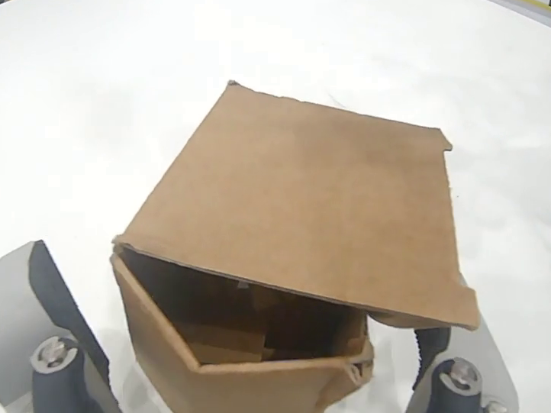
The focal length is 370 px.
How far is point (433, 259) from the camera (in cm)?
8.8
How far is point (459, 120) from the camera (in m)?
0.281
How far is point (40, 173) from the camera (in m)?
0.199
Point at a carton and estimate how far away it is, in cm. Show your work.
Pixel: (295, 221)
Endpoints: (117, 280), (452, 224)
Size in pixels = √((452 - 117)² + (280 - 224)²) = 340 px
Physical size ≈ 8.7 cm
Depth = focal length × physical size / size in pixels = 370 × 8.7 / 340 = 9.5 cm
